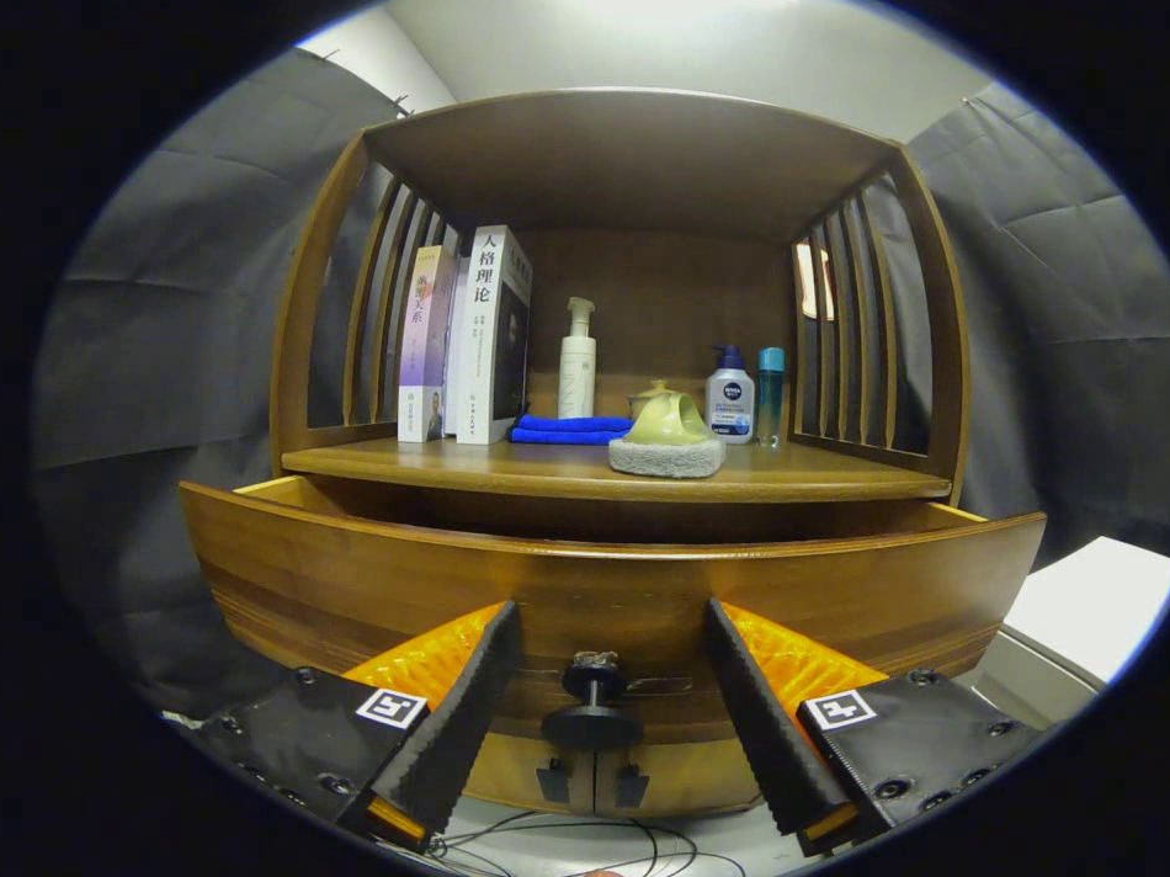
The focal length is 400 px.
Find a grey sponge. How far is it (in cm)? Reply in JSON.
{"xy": [654, 460], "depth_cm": 25.4}
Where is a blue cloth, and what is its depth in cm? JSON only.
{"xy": [533, 423], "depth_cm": 42.1}
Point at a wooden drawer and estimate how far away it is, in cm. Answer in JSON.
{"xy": [347, 561], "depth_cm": 14.1}
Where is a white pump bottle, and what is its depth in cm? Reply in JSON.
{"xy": [578, 349], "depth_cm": 47.3}
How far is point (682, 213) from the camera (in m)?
0.481
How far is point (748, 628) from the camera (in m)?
0.119
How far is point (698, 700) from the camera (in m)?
0.147
